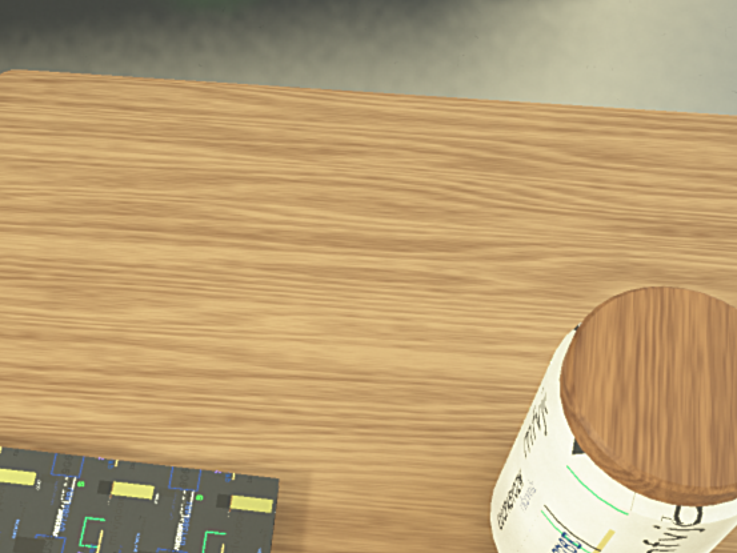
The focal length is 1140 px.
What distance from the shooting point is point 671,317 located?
419 millimetres

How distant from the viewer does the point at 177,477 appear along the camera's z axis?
0.515 metres

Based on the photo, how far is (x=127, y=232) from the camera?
59.6 centimetres

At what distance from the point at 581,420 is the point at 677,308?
0.060 metres

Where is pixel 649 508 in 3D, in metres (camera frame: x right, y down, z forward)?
(0.096, 0.080, 0.397)

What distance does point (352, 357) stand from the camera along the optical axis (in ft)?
1.859

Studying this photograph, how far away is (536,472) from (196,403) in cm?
18.3

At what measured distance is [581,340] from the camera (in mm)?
411

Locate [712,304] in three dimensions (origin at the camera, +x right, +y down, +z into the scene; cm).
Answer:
(12.5, 1.0, 42.3)

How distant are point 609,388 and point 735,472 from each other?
1.91 inches

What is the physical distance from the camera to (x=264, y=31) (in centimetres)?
68.2

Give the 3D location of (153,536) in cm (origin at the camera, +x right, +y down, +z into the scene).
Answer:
(-9.5, 11.5, 49.9)

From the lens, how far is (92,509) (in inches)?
19.83

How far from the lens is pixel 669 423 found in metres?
0.396

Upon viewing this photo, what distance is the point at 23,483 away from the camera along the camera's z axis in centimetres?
50.8
